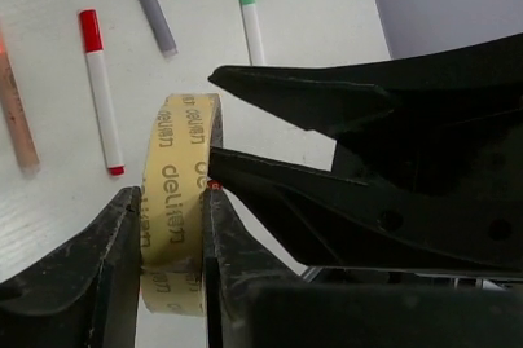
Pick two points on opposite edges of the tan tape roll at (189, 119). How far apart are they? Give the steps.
True size ≈ 7.1 cm
Edge pixels: (165, 312), (189, 95)
Size in the image = √((189 - 165)² + (312 - 95)²) = 218 px
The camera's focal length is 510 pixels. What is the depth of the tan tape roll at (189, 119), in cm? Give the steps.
Distance = focal length × true size / size in the image = 510 × 7.1 / 218 = 16.6 cm
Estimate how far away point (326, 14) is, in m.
0.577
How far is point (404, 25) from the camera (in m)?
0.693
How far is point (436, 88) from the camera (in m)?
0.186
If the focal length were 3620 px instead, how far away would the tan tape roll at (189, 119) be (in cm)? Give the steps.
Distance = focal length × true size / size in the image = 3620 × 7.1 / 218 = 117.9 cm
